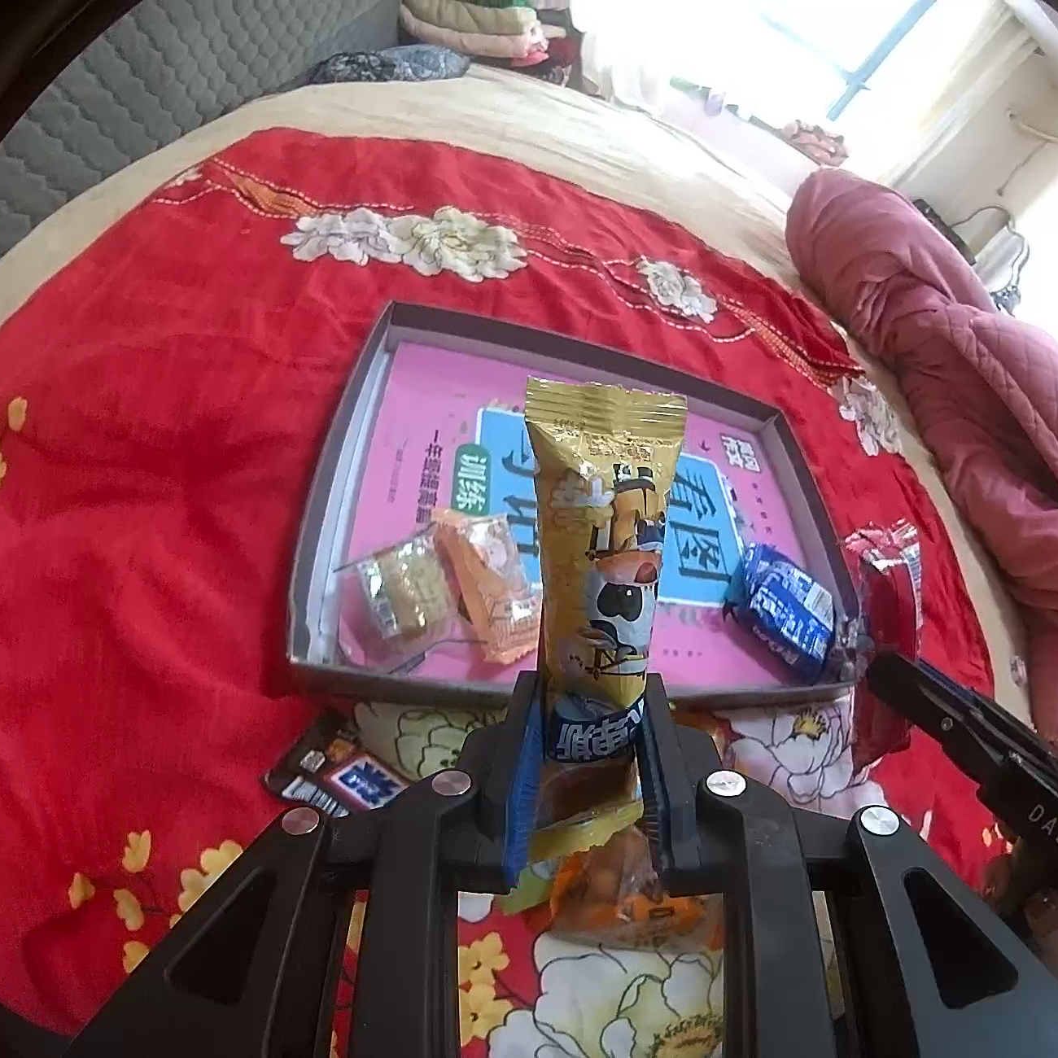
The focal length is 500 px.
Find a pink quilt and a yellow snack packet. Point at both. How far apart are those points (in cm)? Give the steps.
Pink quilt: at (977, 402), depth ≈ 56.2 cm
Yellow snack packet: at (606, 446), depth ≈ 10.0 cm
Offset in the image plane ≈ 60.5 cm
Depth offset = 56.2 - 10.0 = 46.2 cm
Straight-line distance = √(offset in the image plane² + depth offset²) = √(60.5² + 46.2²) = 76.1 cm
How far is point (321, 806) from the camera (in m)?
0.137
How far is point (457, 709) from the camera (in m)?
0.183
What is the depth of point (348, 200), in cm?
33.2
